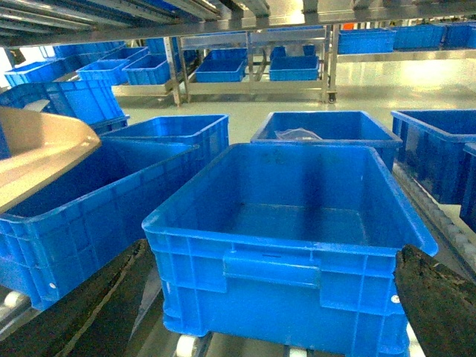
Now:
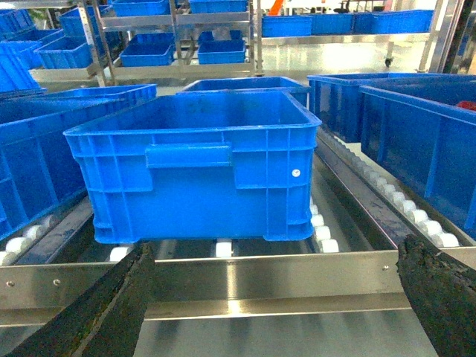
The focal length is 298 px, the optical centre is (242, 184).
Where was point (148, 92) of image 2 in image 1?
[220, 125]
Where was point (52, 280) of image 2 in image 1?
out of view
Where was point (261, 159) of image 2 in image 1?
[354, 281]
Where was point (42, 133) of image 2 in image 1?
[122, 196]
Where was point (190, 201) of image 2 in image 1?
[265, 307]
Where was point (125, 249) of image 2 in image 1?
[192, 340]
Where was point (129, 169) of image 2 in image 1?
[204, 269]
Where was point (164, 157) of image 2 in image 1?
[243, 268]
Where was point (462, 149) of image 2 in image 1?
out of view
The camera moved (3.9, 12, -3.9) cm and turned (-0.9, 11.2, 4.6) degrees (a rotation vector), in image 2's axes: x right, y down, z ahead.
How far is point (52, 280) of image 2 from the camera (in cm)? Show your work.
Match in image 1: out of view, so can't triangulate
Depth by eye ≈ 36.7 cm
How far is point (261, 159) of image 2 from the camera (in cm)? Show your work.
Match in image 1: (354, 281)
Lens distortion: small
Corrected for the turn = (354, 281) rotated by (0.9, -11.2, -4.6) degrees = (298, 264)
Parallax in y = 264 − 159 = 105 px
Pixels from centre = 264 − 184 = 80 px
Depth = (focal length × move down − pixels from centre × move ahead) ÷ parallax = (298 × 12 − 80 × (-3.9)) ÷ 105 = (3576 − (-312)) ÷ 105 = 3888 ÷ 105 = 37.0 cm
